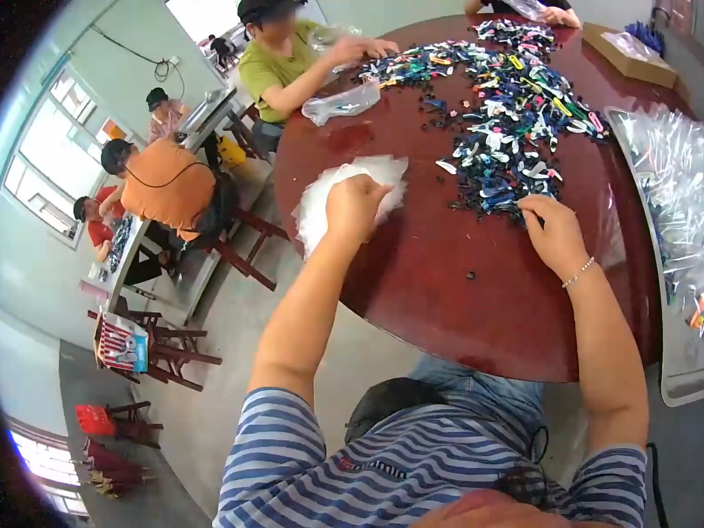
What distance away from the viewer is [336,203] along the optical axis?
0.378 meters

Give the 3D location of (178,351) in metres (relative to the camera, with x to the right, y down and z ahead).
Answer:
(-1.285, 0.617, 1.592)

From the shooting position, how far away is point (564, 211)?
26.3 centimetres

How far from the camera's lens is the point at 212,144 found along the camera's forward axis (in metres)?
2.021

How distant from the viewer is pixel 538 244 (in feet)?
0.965

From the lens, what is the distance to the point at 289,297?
0.339 m

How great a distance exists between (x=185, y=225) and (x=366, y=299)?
1019 mm

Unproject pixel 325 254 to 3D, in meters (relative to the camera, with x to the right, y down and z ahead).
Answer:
(-0.034, -0.013, 0.354)

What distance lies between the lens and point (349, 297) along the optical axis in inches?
16.72

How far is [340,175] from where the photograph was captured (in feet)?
1.725

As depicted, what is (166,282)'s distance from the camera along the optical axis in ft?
6.288

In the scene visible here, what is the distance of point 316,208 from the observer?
51.3cm

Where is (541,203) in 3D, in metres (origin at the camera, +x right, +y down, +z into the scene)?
(0.251, -0.083, 0.293)

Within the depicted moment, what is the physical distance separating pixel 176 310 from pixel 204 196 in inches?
47.24
